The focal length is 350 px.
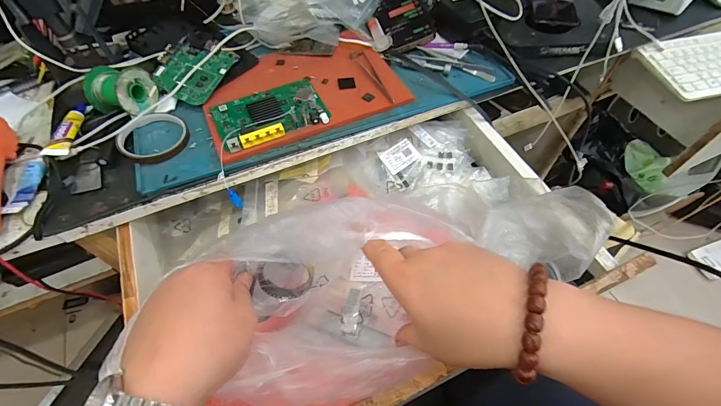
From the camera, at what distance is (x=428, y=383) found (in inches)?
13.52

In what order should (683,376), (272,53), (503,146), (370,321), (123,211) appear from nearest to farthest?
(683,376)
(370,321)
(123,211)
(503,146)
(272,53)

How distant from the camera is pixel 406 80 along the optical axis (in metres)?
0.542

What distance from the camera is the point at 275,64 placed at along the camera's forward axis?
56.2 centimetres

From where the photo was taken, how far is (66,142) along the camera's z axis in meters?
0.455

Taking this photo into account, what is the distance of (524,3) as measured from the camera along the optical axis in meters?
0.630

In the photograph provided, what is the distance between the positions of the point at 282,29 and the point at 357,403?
538 millimetres

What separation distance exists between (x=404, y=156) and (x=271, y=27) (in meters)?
0.301

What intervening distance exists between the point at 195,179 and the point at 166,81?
0.616ft

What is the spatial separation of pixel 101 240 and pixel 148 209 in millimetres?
121

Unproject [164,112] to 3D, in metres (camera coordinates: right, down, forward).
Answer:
(-0.279, -0.128, 0.500)

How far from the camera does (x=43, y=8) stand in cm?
46.4

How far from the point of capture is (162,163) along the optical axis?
17.98 inches

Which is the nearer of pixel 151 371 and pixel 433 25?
pixel 151 371

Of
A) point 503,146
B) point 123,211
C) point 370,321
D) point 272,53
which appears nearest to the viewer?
point 370,321

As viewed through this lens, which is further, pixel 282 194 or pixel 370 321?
pixel 282 194

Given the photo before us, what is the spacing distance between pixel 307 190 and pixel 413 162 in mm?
161

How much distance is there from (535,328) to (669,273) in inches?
59.54

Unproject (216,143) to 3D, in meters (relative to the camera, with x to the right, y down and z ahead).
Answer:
(-0.191, -0.078, 0.465)

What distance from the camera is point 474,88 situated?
1.741 ft

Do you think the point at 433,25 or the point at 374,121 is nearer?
the point at 374,121

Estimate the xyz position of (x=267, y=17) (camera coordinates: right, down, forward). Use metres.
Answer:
(-0.155, -0.307, 0.582)

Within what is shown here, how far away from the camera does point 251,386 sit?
283 mm
